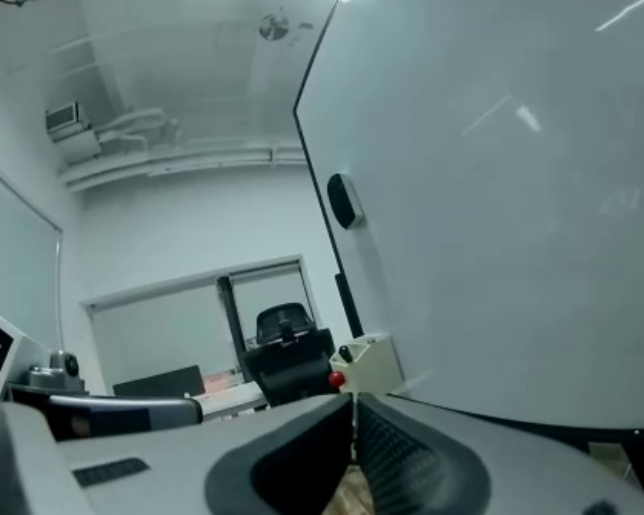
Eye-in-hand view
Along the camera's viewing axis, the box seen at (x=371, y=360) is 15.2 in out.
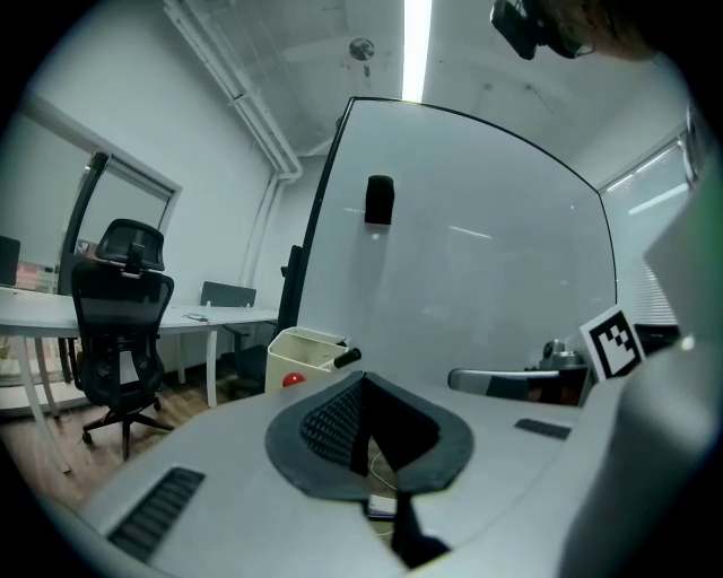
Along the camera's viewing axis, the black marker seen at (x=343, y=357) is 8.6 in out.
